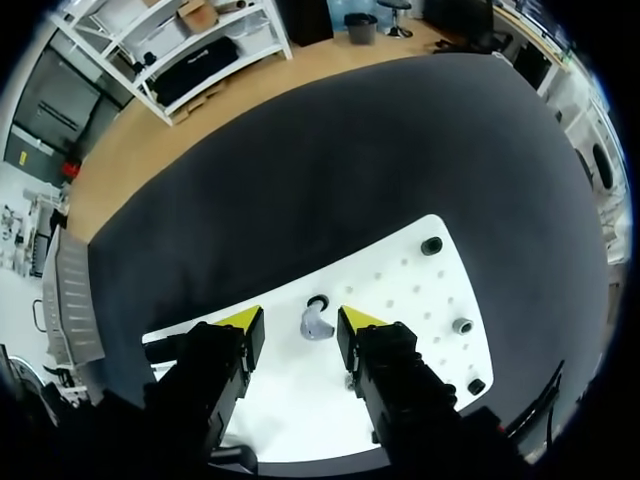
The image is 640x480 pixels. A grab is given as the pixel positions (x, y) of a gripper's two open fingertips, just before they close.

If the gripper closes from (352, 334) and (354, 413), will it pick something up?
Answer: No

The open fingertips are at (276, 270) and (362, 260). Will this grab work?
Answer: No

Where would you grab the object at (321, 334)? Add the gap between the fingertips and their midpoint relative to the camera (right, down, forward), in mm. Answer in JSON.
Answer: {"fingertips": [[291, 314], [352, 312]], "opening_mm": 38, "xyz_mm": [8, 49, 123]}

